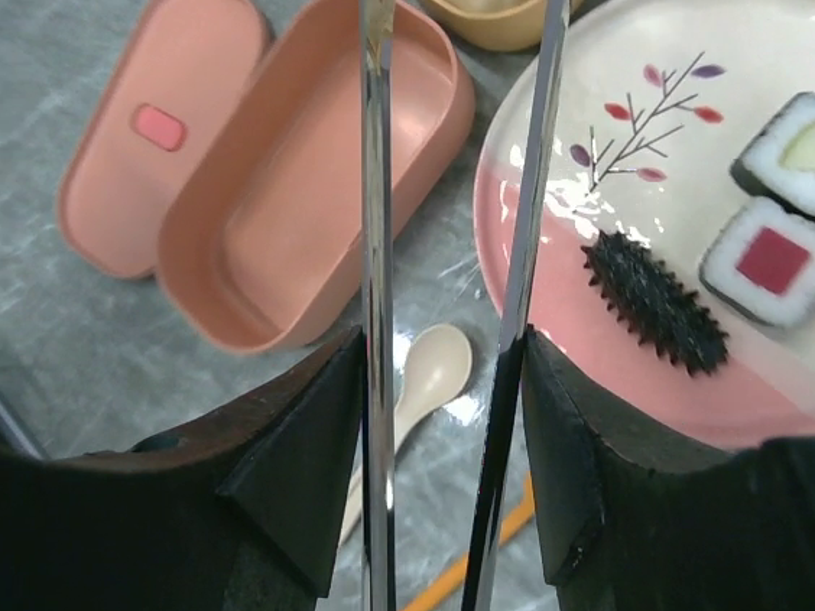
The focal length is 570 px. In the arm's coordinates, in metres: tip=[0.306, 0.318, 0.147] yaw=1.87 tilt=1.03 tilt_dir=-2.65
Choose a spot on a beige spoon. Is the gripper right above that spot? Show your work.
Beige spoon: at (440, 360)
Spot straight below the gripper: (536, 342)
Gap right in the picture ≈ -0.047 m
Gap up in the picture ≈ -0.010 m
Picture right, in the arm's axes = (cos(yaw), sin(yaw)) = (cos(1.87), sin(1.87)) = (-0.295, 0.956)
Picture up, in the arm's axes = (-sin(yaw), cos(yaw)) = (-0.956, -0.295)
Move = gap right * picture right + gap up * picture up = -0.047 * (-0.295, 0.956) + (-0.010) * (-0.956, -0.295) = (0.023, -0.042) m
Target = tip + move = (0.306, 0.318) + (0.023, -0.042) = (0.329, 0.276) m
Distance to move = sqrt(0.023^2 + (-0.042)^2) = 0.048 m
Lined up (within 0.02 m)? 0.048 >= 0.02, so no
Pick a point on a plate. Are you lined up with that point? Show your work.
Plate: at (679, 68)
Spot straight below the gripper: (536, 342)
Gap right in the picture ≈ 0.070 m
Gap up in the picture ≈ 0.125 m
Picture right, in the arm's axes = (cos(yaw), sin(yaw)) = (cos(1.87), sin(1.87)) = (-0.295, 0.956)
Picture up, in the arm's axes = (-sin(yaw), cos(yaw)) = (-0.956, -0.295)
Move = gap right * picture right + gap up * picture up = 0.070 * (-0.295, 0.956) + 0.125 * (-0.956, -0.295) = (-0.140, 0.030) m
Target = tip + move = (0.306, 0.318) + (-0.140, 0.030) = (0.166, 0.348) m
Distance to move = sqrt((-0.140)^2 + 0.030^2) = 0.143 m
Lined up (within 0.02 m)? 0.143 >= 0.02, so no
